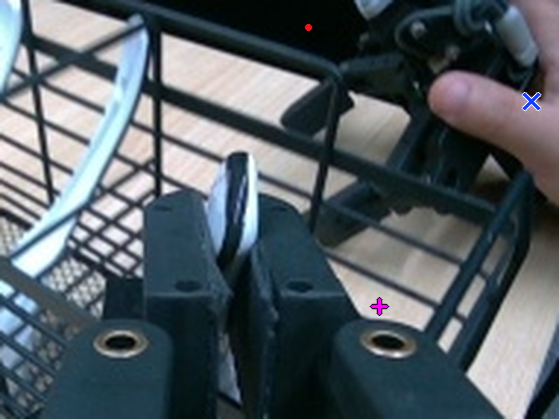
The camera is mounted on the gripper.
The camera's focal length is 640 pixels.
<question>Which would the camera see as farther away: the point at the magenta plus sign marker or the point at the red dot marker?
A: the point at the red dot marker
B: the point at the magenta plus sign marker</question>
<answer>A</answer>
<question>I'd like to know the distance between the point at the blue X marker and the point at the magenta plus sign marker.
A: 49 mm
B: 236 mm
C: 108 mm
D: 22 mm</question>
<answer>C</answer>
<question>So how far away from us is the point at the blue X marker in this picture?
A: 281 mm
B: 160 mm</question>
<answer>A</answer>
